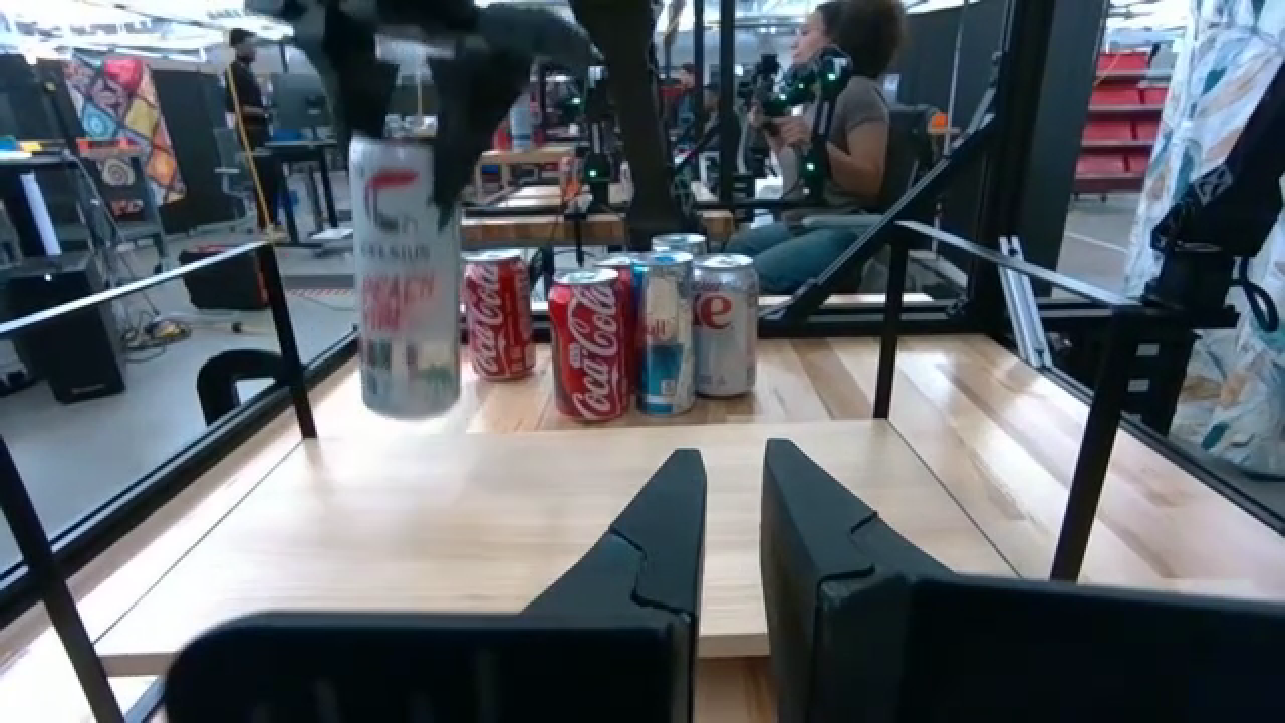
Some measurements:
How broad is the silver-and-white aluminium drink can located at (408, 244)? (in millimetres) 56
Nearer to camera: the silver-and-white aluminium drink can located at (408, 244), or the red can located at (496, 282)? silver-and-white aluminium drink can
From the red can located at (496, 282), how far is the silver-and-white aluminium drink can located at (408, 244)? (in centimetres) 27.3
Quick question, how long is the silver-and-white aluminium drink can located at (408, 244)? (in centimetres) 15.6
